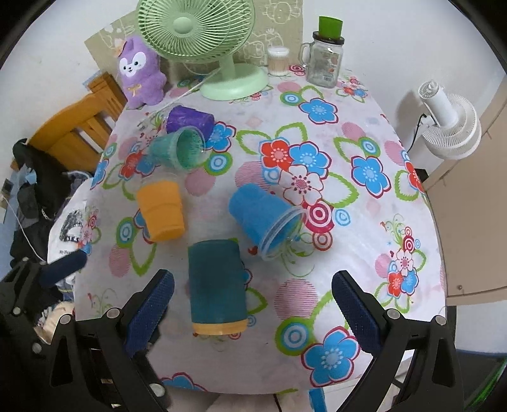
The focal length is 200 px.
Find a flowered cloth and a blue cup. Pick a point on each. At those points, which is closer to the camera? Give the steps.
Flowered cloth: at (324, 151), depth ≈ 30.6 cm
Blue cup: at (268, 219), depth ≈ 20.3 cm
Comparison: 20.3 < 30.6
Closer to the camera: blue cup
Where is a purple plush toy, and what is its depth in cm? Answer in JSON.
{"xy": [143, 80], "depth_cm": 34.3}
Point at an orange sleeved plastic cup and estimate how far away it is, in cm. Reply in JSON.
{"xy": [159, 199], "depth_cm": 23.5}
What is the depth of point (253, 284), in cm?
24.5
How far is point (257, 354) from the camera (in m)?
0.209
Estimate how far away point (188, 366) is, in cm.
20.7
